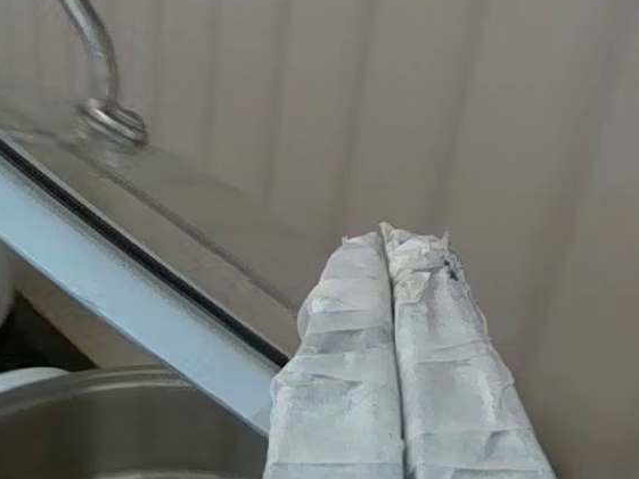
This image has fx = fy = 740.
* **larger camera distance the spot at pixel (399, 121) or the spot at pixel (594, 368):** the spot at pixel (399, 121)
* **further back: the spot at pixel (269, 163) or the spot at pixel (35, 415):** the spot at pixel (269, 163)
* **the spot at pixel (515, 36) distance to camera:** 36.3 cm
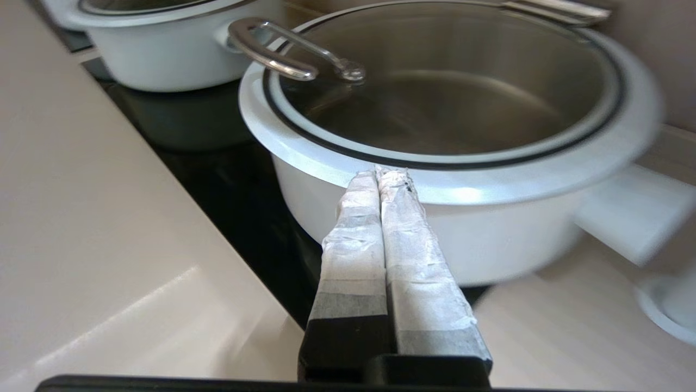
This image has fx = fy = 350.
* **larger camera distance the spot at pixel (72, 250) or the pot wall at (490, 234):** the spot at pixel (72, 250)
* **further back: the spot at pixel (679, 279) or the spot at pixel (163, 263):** the spot at pixel (163, 263)
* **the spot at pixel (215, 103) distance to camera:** 52.9 cm
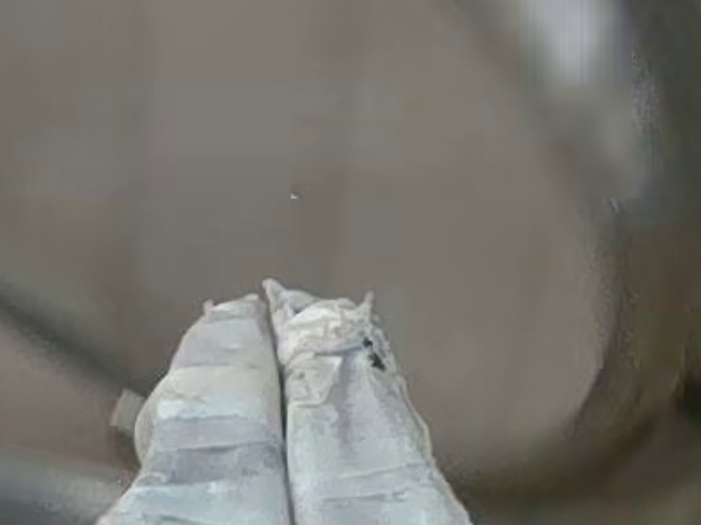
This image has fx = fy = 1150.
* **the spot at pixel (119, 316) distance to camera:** 43.2 cm
